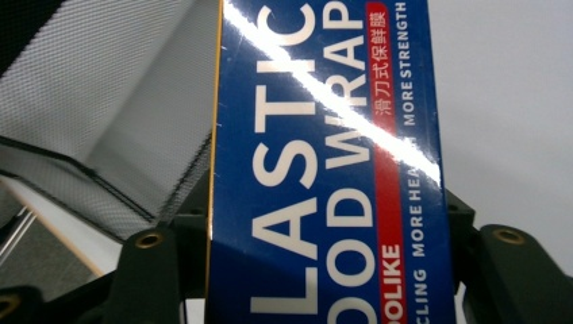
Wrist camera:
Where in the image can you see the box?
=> (325, 155)
